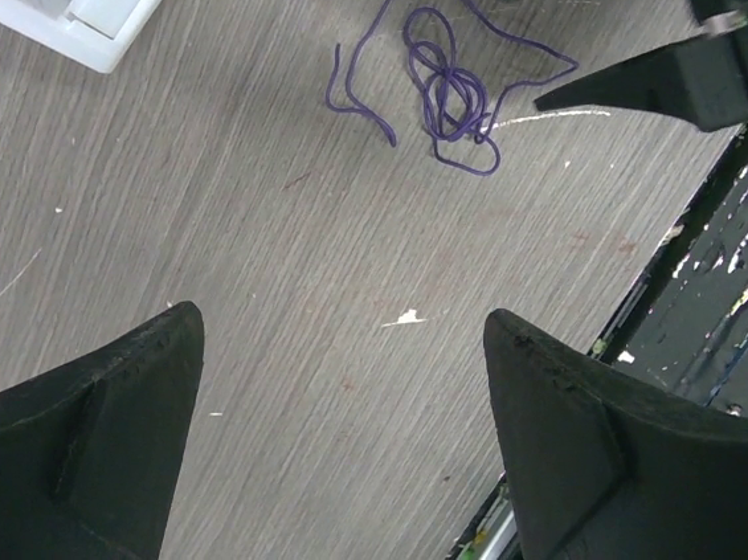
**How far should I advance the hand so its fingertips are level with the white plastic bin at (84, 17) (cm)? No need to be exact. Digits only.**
13

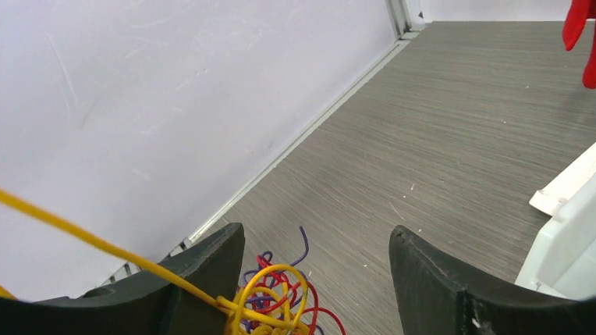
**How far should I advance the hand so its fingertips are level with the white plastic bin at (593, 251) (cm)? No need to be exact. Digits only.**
6

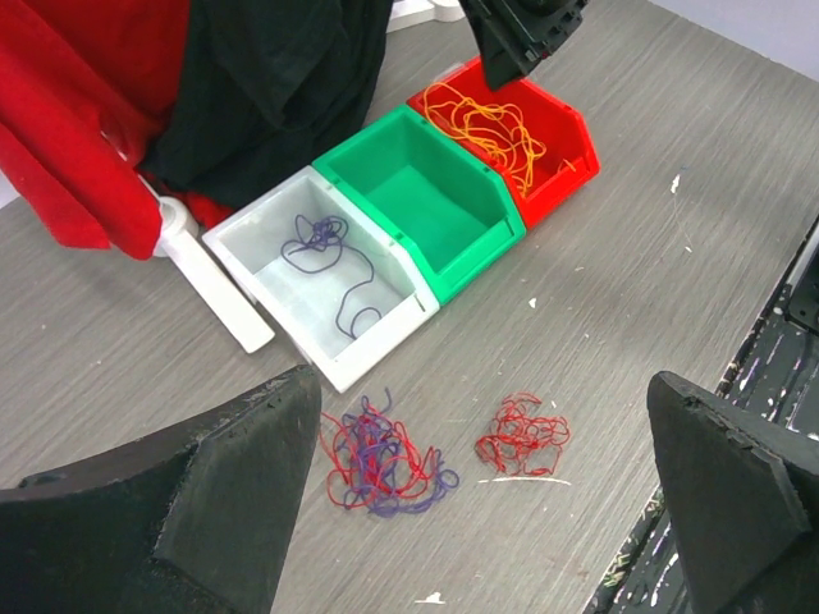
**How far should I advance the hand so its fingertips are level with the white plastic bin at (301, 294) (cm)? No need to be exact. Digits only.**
28

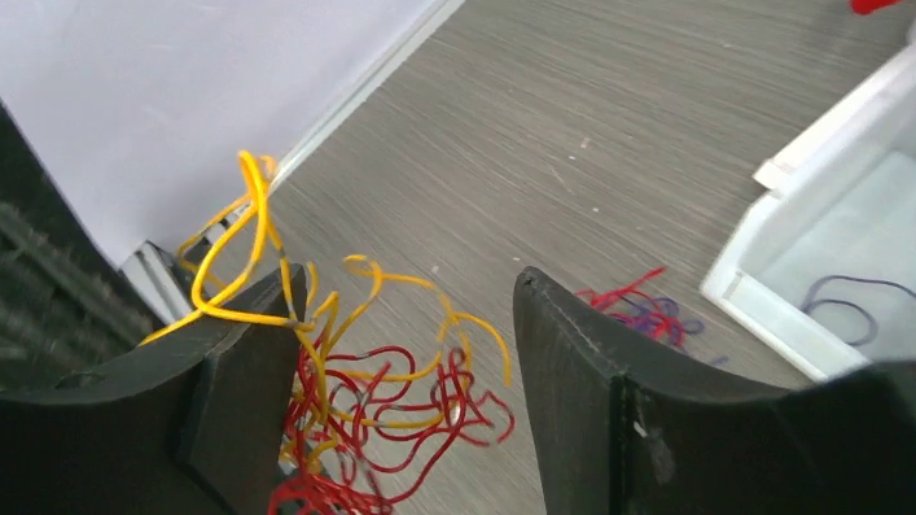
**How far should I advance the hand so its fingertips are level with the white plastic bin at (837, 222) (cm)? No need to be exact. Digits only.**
15

